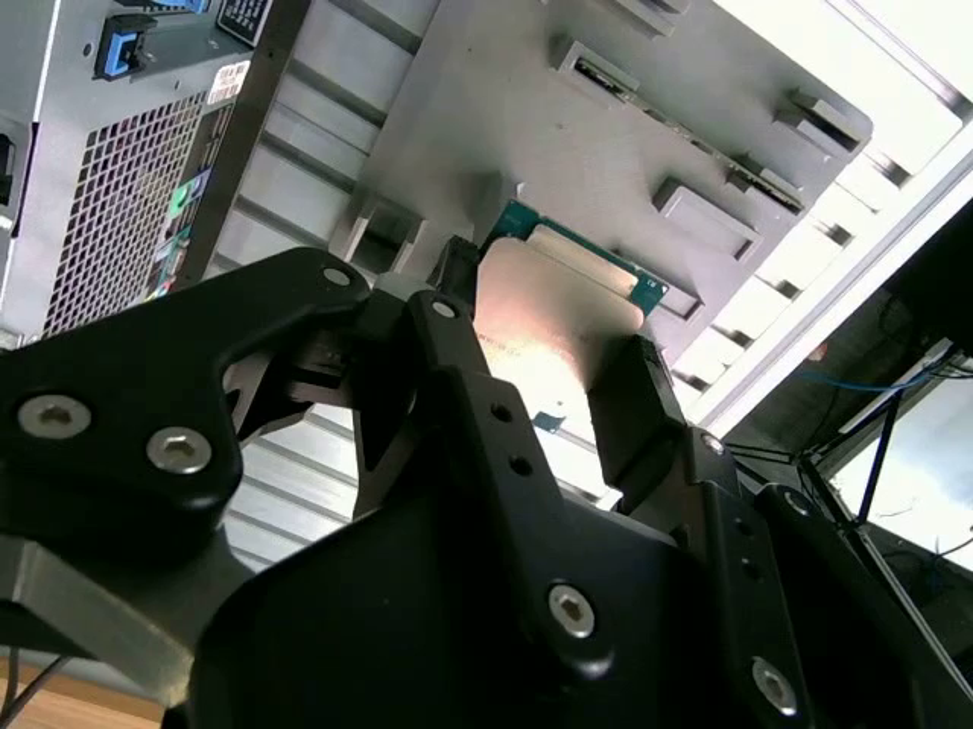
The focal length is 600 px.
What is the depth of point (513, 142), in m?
0.31
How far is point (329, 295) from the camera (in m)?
0.10
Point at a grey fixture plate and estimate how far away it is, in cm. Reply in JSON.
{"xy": [484, 107], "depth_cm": 30.0}
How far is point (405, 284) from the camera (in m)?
0.13
